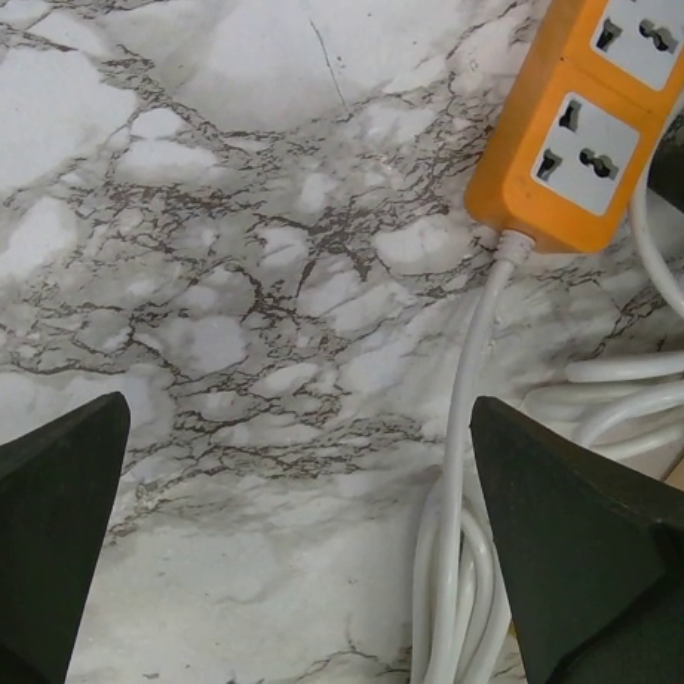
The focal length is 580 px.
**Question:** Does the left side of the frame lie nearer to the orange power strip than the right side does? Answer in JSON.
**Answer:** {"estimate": "no"}

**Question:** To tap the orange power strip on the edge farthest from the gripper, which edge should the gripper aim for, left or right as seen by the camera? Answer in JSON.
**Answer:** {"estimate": "right"}

